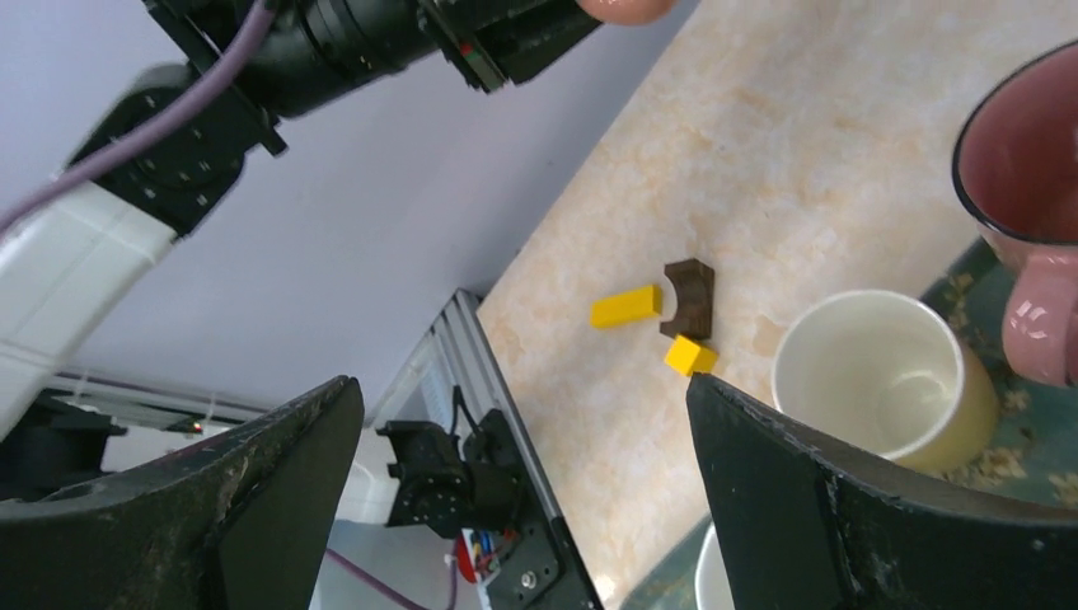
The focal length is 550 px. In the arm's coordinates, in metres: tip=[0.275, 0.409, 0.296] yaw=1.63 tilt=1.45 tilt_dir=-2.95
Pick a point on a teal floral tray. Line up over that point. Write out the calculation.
Teal floral tray: pixel (1023, 469)
Going straight down, the gripper lands at: (881, 509)
Offset right in the image ≈ 0.072 m
Offset up in the image ≈ 0.009 m
Image right, in the arm's axes = (cos(yaw), sin(yaw)) = (cos(1.63), sin(1.63)) = (-0.059, 0.998)
Image up, in the arm's axes = (-sin(yaw), cos(yaw)) = (-0.998, -0.059)
Move = offset right * image right + offset up * image up = 0.072 * (-0.059, 0.998) + 0.009 * (-0.998, -0.059) = (-0.013, 0.071) m
Goal = tip + move = (0.275, 0.409) + (-0.013, 0.071) = (0.262, 0.480) m
Distance to move = sqrt((-0.013)^2 + 0.071^2) = 0.072 m
Lined up before the move (within 0.02 m)? 0.072 >= 0.02, so no
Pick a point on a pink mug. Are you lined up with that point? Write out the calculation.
Pink mug: pixel (1016, 149)
Going straight down, the gripper lands at: (881, 509)
Offset right in the image ≈ 0.123 m
Offset up in the image ≈ 0.118 m
Image right, in the arm's axes = (cos(yaw), sin(yaw)) = (cos(1.63), sin(1.63)) = (-0.059, 0.998)
Image up, in the arm's axes = (-sin(yaw), cos(yaw)) = (-0.998, -0.059)
Move = offset right * image right + offset up * image up = 0.123 * (-0.059, 0.998) + 0.118 * (-0.998, -0.059) = (-0.125, 0.116) m
Goal = tip + move = (0.275, 0.409) + (-0.125, 0.116) = (0.150, 0.525) m
Distance to move = sqrt((-0.125)^2 + 0.116^2) = 0.171 m
Lined up (within 0.02 m)? 0.171 >= 0.02, so no
